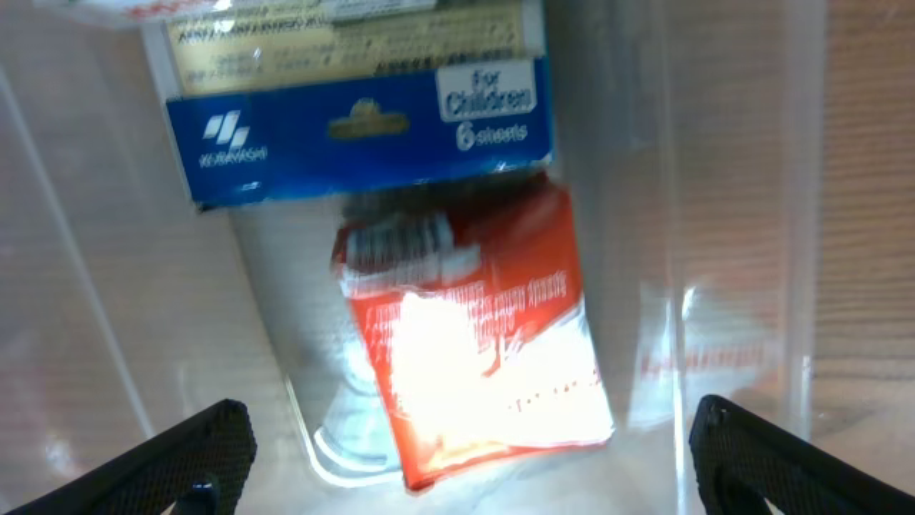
- the container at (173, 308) lateral offset from jaws: Left 101mm.
- the container depth value: 163mm.
